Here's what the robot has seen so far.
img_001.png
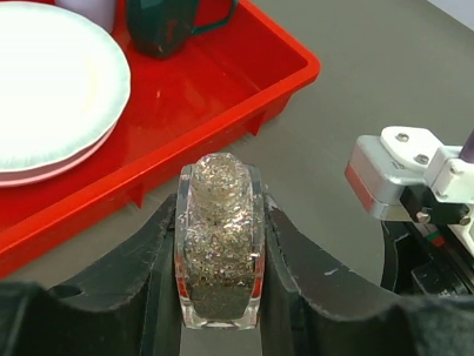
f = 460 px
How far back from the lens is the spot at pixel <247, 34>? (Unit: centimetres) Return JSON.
{"estimate_cm": 48.9}

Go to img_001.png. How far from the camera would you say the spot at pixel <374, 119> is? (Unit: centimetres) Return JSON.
{"estimate_cm": 54.1}

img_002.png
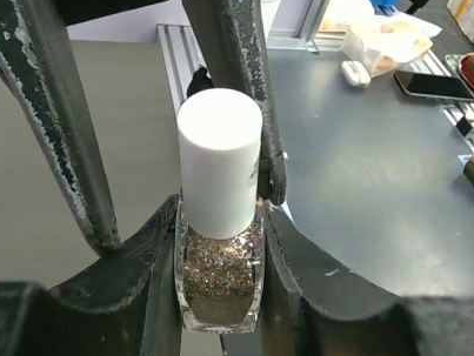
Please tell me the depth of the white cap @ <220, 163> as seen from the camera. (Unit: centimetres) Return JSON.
{"estimate_cm": 8.0}

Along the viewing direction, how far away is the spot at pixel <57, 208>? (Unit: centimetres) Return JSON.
{"estimate_cm": 54.8}

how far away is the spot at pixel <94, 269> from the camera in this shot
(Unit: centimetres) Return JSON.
{"estimate_cm": 8.9}

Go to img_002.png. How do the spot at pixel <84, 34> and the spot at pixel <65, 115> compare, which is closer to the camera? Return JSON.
{"estimate": "spot at pixel <65, 115>"}

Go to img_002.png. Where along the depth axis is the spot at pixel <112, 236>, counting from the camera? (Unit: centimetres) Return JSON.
{"estimate_cm": 9.8}

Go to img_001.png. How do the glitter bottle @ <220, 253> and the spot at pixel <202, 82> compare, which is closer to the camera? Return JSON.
{"estimate": "glitter bottle @ <220, 253>"}

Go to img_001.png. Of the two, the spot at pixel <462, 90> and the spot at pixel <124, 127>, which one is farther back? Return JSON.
{"estimate": "spot at pixel <462, 90>"}

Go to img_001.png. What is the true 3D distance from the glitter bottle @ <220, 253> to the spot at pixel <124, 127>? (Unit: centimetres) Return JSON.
{"estimate_cm": 36.8}

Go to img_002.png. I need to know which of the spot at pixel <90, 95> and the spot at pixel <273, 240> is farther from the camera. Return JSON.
{"estimate": "spot at pixel <90, 95>"}

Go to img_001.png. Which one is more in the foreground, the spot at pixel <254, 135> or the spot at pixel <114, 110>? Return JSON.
{"estimate": "spot at pixel <114, 110>"}

